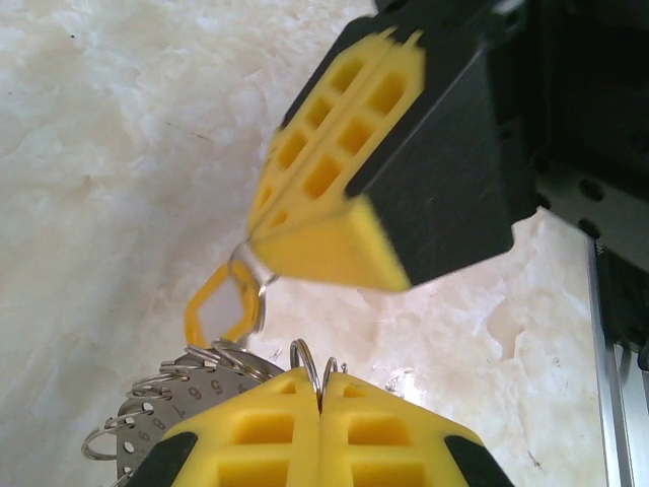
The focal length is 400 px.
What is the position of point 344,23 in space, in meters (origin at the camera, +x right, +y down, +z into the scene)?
(0.028, -0.231, 0.410)

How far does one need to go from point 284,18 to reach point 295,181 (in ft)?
1.16

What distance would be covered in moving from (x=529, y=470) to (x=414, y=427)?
216mm

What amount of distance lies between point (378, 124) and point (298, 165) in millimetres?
25

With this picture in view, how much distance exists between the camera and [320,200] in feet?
0.29

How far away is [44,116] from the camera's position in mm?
255

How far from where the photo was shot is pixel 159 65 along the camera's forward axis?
1.005ft

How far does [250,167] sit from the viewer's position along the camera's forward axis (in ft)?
0.92

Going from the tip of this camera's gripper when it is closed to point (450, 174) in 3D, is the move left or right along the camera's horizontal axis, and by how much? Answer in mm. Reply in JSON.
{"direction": "right", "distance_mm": 27}

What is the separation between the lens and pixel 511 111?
94mm

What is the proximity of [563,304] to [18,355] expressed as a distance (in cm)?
34.6

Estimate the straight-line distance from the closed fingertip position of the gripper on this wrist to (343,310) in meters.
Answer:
0.15

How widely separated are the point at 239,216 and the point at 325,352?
101 millimetres

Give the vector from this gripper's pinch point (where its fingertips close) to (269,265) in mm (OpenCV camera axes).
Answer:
(-14, -29, 15)

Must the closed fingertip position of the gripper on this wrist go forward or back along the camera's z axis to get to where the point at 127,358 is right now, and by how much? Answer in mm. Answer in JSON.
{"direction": "forward", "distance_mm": 104}

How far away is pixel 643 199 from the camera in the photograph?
0.08 m

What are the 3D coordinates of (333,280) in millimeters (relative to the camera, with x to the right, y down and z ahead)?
(4, 9, 104)

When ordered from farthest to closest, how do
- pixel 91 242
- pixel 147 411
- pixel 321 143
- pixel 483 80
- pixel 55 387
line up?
pixel 91 242, pixel 55 387, pixel 147 411, pixel 321 143, pixel 483 80

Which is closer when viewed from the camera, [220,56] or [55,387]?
[55,387]

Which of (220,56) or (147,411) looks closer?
(147,411)

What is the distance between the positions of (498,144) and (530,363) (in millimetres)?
229

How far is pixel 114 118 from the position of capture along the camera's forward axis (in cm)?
26.9

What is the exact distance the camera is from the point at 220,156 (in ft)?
0.91

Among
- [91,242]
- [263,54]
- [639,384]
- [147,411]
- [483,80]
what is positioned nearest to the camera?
[483,80]

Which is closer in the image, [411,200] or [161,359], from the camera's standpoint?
[411,200]

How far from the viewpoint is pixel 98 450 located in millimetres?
176

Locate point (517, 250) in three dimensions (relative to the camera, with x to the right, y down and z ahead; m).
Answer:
(0.158, 0.003, 0.315)
